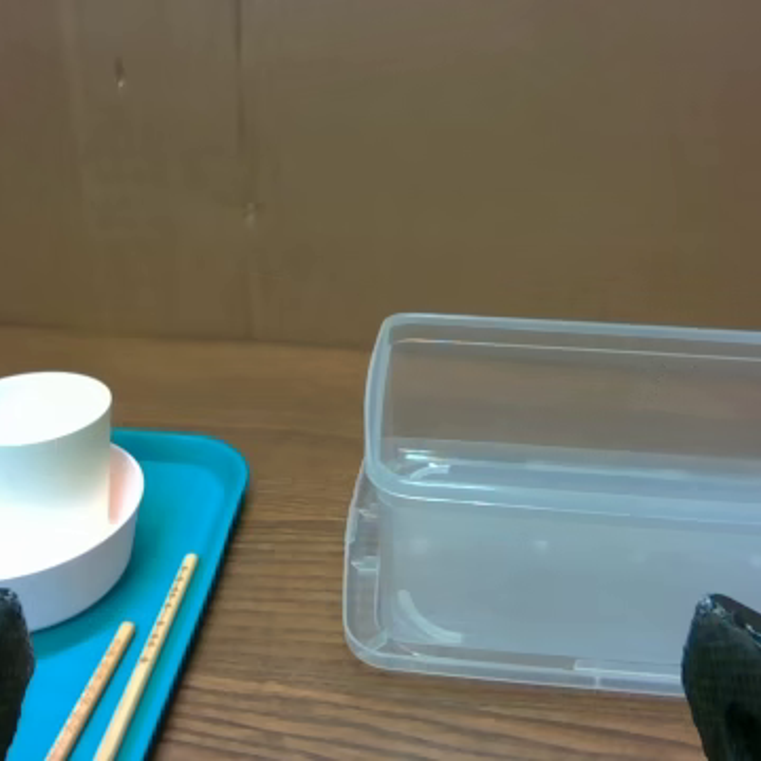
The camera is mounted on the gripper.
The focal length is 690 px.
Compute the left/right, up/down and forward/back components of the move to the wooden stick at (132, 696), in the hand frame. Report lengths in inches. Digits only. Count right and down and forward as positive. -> -3.7, 6.7, 5.3
